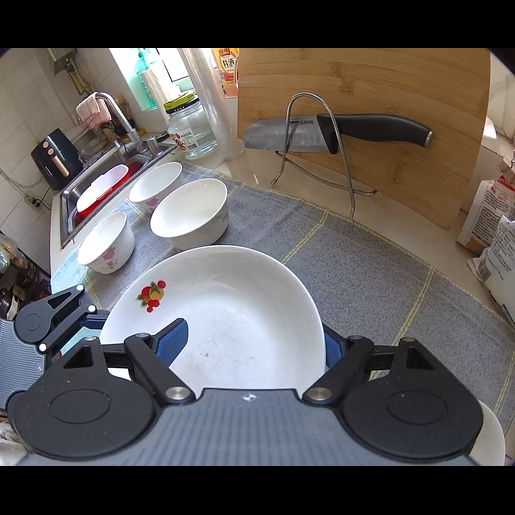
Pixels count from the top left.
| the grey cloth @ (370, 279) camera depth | 8.9 inches |
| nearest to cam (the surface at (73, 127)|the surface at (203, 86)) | the surface at (203, 86) |
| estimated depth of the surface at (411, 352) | 3.0 inches |
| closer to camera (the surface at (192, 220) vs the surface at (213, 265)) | the surface at (213, 265) |
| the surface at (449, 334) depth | 6.4 inches |
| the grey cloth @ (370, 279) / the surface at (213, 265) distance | 6.3 inches |
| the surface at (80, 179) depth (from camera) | 35.0 inches |
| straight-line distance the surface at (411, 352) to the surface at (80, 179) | 50.4 inches |
